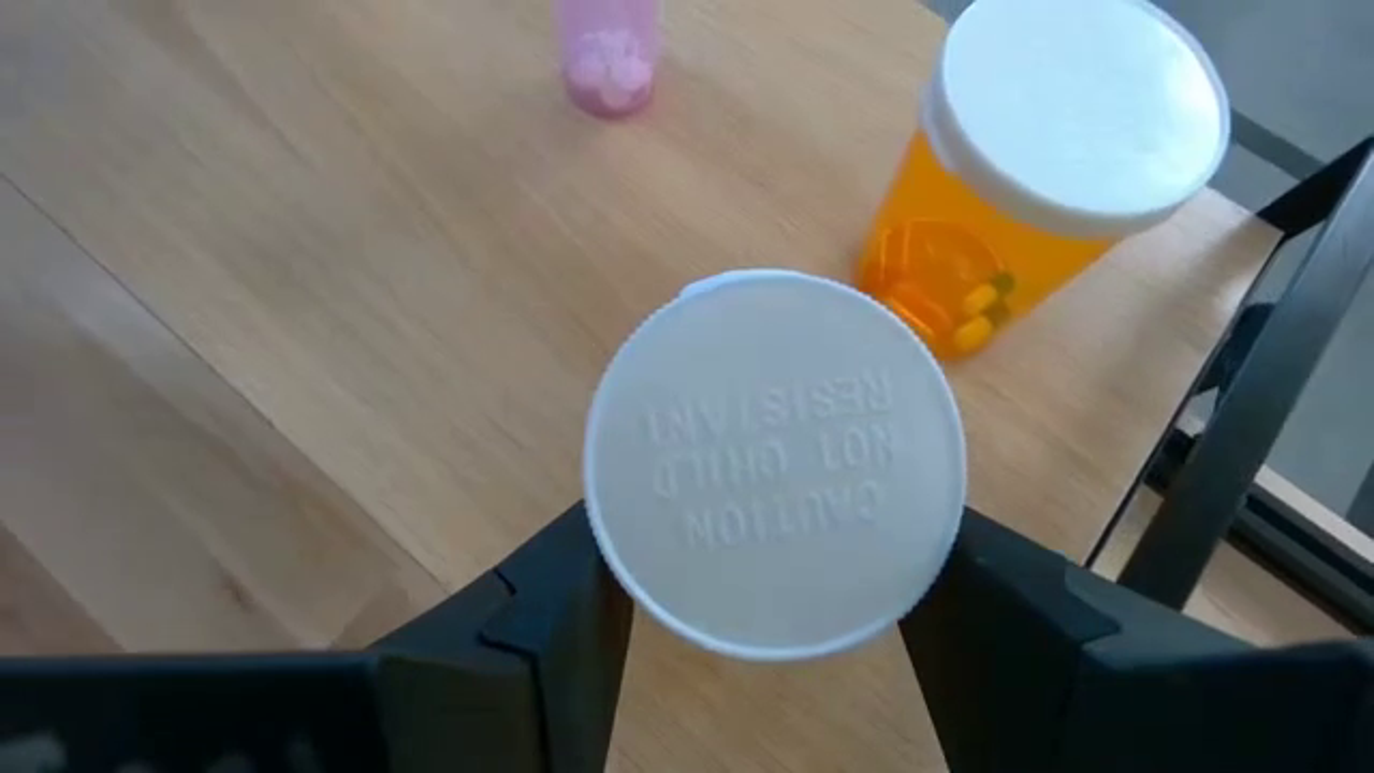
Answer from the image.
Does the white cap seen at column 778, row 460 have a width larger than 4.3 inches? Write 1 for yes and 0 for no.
0
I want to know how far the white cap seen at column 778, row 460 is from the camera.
3.1 inches
